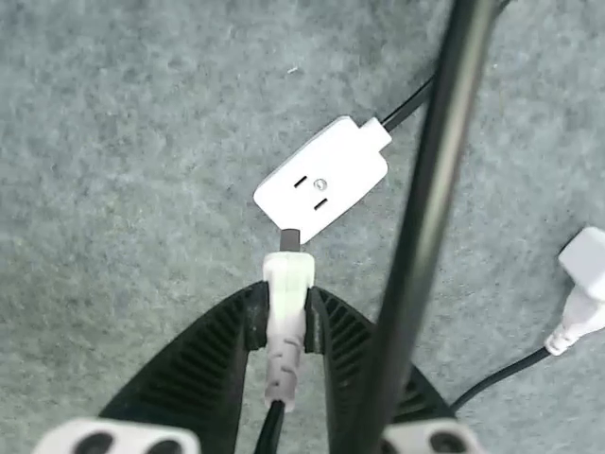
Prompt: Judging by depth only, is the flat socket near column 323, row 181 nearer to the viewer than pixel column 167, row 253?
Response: yes

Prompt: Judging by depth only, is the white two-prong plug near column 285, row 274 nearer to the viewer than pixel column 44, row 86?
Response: yes

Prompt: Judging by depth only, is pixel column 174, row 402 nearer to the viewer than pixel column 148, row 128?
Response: yes

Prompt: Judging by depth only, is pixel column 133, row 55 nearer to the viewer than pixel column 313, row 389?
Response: yes

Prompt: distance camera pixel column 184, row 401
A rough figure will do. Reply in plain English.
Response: 9 centimetres, roughly.

